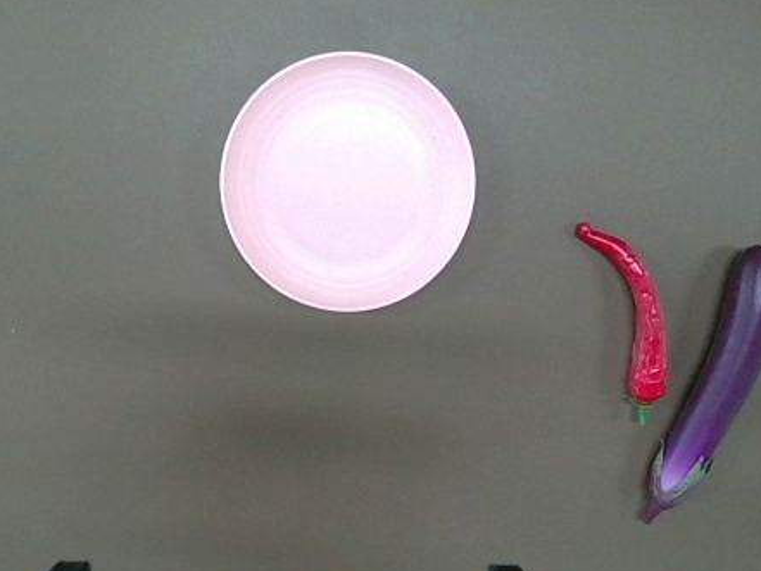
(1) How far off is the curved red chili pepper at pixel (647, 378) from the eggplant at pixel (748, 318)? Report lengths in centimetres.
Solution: It's about 8.9 cm.
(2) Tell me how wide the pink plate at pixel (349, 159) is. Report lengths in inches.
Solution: I'd estimate 7.7 in.
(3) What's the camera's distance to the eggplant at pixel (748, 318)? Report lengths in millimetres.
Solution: Roughly 527 mm from the viewpoint.
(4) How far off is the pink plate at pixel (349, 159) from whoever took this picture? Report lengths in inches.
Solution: Somewhere near 20.9 in.
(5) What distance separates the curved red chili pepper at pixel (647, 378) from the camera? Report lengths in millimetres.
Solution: I'd say 547 mm.
